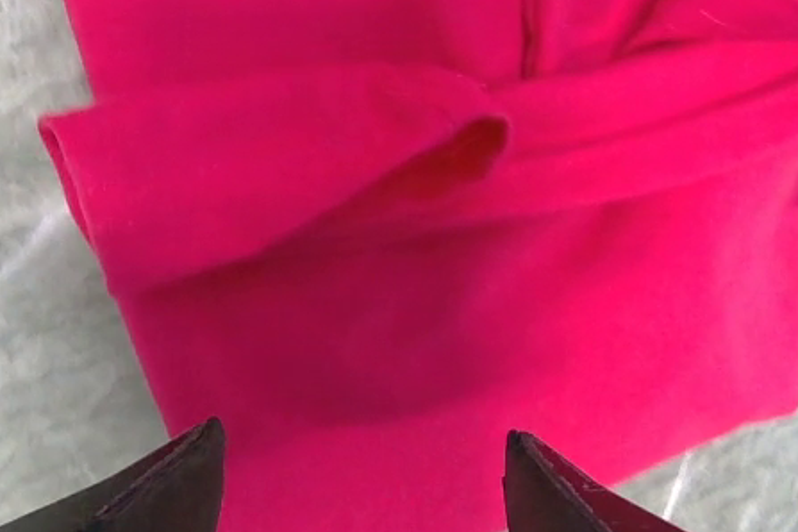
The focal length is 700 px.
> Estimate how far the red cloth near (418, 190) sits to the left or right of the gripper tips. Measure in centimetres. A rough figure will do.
1 centimetre to the right
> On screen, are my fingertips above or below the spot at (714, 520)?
above
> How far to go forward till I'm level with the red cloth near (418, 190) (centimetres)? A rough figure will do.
4 centimetres
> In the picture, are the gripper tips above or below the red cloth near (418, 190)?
below
